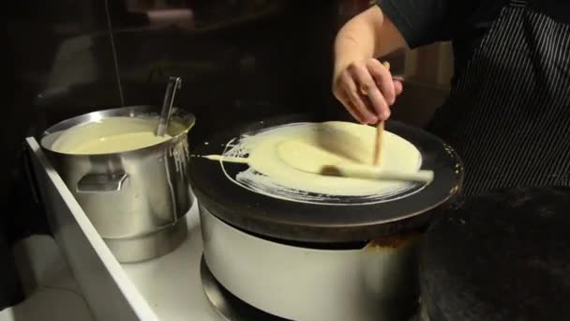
For this image, determine the depth of the round black griddle near column 322, row 215. Approximately 3.3 ft.
Compute the depth of the stainless steel pot near column 130, row 185 in camera coordinates. Approximately 4.3 ft.
Is the distance from the camera to the metal ladle smaller than the distance from the camera to pixel column 532, row 112? No.
